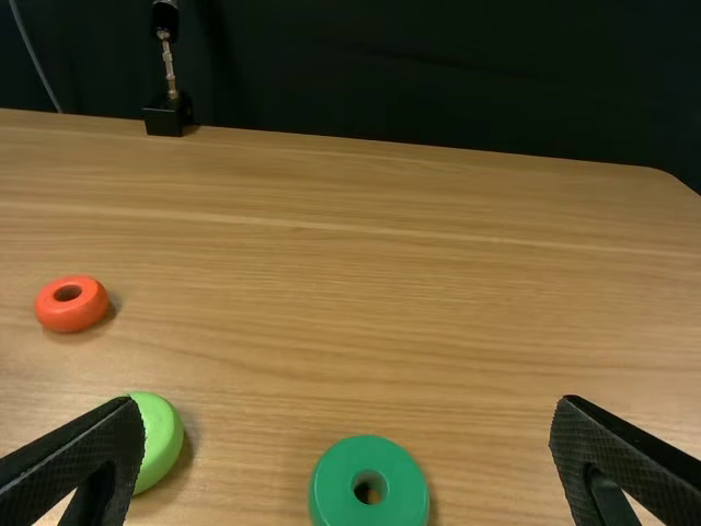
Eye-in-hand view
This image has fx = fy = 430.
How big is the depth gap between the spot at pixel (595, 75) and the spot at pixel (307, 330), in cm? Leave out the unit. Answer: 29.9
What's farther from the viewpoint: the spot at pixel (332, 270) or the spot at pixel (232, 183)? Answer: spot at pixel (232, 183)
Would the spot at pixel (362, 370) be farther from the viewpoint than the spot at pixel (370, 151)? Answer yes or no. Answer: no
